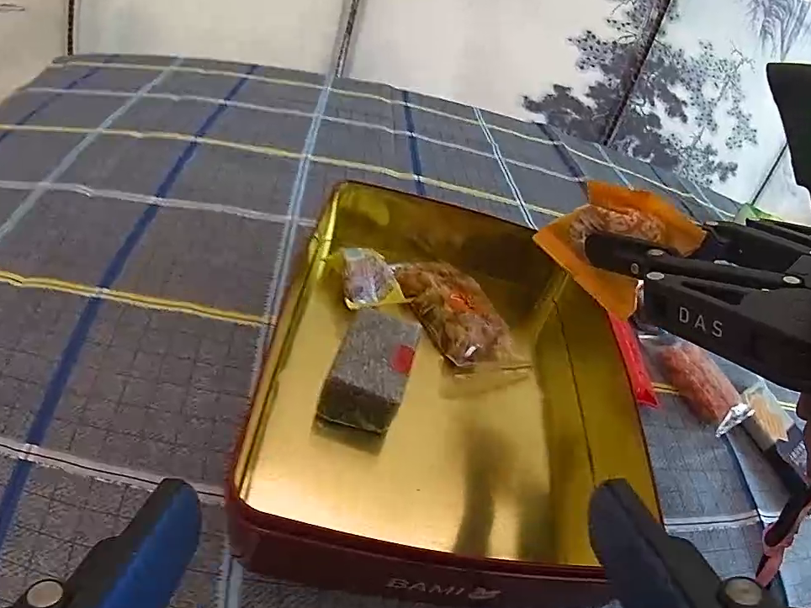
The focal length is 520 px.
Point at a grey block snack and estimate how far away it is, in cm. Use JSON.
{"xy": [368, 378], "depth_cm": 23.9}
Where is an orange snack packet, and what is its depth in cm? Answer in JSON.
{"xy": [644, 215], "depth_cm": 22.9}
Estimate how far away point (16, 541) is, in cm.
16.1
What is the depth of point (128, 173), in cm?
36.2
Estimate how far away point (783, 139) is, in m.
0.870
